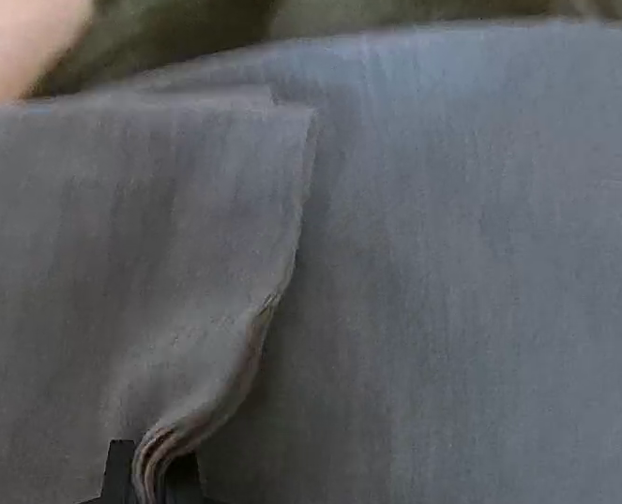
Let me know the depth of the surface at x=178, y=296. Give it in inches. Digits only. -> 4.9
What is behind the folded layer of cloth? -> Behind it is a smooth expanse of similar fabric.
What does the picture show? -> A dark gripper at the bottom edge holds the bunched edge of a folded grey cloth, with more grey fabric to the right and a blurry background at the top.
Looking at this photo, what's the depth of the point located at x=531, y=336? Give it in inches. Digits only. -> 4.7
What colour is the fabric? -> The fabric is grey, with a slight blue tint on the right.
